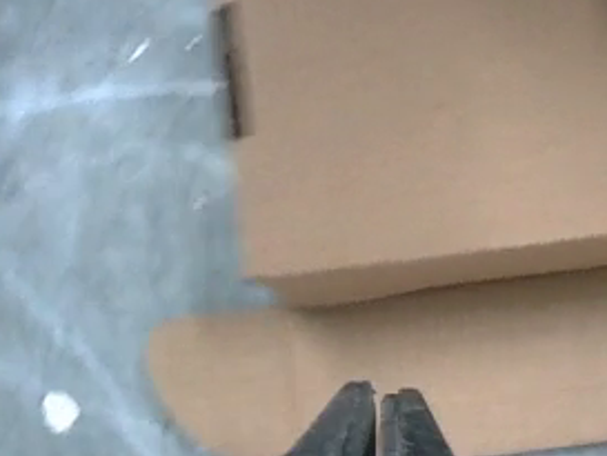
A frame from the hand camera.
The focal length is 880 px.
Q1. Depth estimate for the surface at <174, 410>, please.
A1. The distance between the lens and the surface at <174, 410> is 24.2 centimeters.

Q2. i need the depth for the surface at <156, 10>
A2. From the lens, the surface at <156, 10> is about 25.8 centimeters away.

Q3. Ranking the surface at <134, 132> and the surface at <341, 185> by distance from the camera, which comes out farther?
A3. Between the surface at <134, 132> and the surface at <341, 185>, the object deeper in the scene is the surface at <134, 132>.

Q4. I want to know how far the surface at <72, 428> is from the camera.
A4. The surface at <72, 428> has a depth from the camera of 24.6 centimeters.

